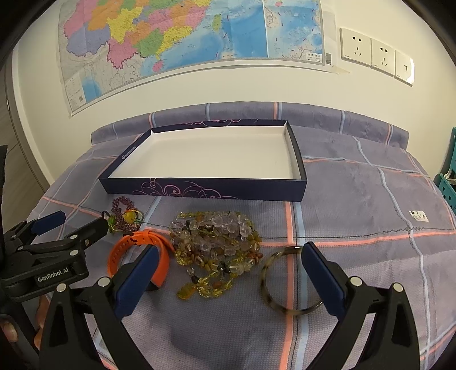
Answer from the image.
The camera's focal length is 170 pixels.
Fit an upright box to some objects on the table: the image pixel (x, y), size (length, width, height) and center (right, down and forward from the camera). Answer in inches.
- beaded bracelet: [217, 248]; [3.8, 3.2, 0.9]; [-0.6, 1.9, 5.9] in

